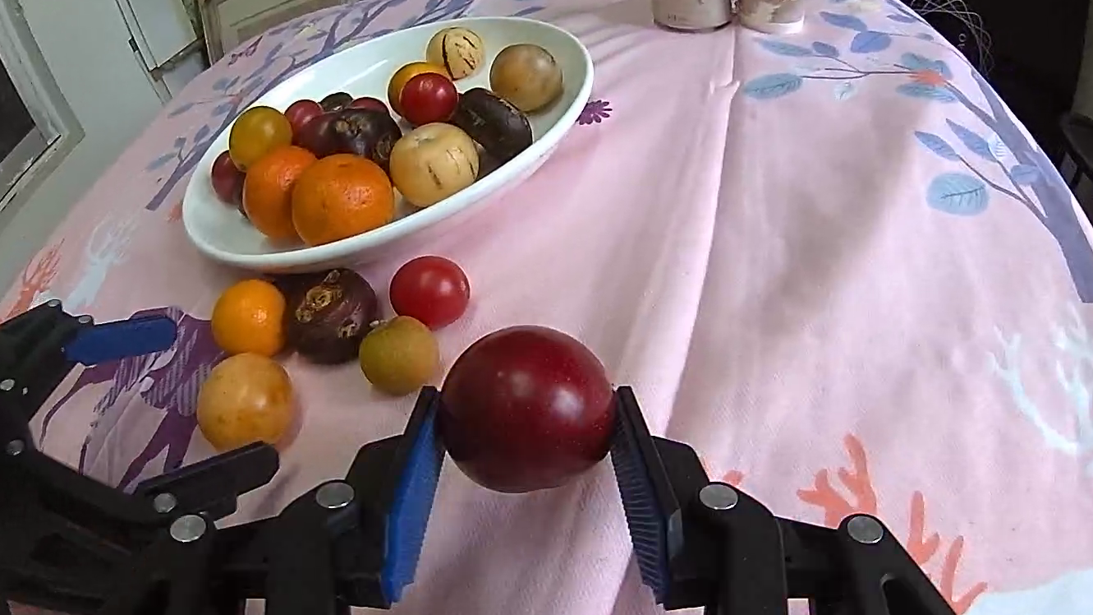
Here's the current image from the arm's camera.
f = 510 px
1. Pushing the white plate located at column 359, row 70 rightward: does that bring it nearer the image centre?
yes
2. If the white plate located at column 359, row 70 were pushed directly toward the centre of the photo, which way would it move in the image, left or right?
right
